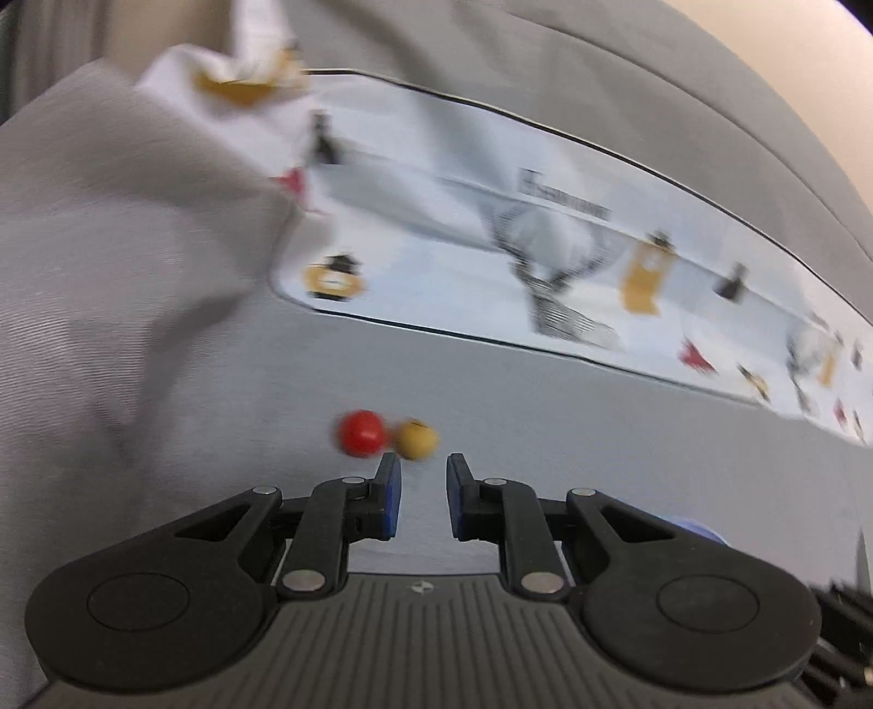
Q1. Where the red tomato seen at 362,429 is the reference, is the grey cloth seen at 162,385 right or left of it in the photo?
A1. left

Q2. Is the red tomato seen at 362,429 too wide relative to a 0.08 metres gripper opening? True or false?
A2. false

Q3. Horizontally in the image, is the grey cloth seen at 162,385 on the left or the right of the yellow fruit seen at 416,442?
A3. left

